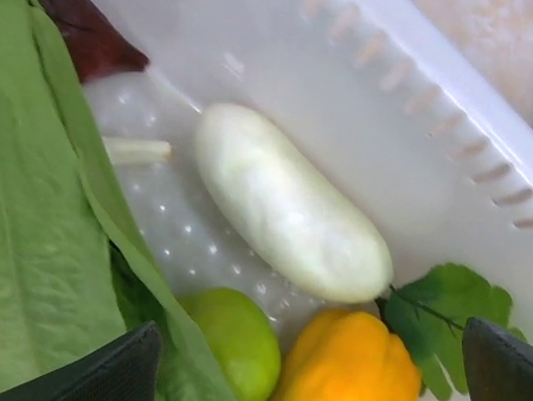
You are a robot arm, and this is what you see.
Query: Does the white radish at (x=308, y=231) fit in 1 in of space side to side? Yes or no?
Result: no
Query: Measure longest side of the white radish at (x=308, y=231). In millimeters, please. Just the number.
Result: 123
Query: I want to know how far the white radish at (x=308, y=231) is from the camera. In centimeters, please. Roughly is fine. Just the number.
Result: 25
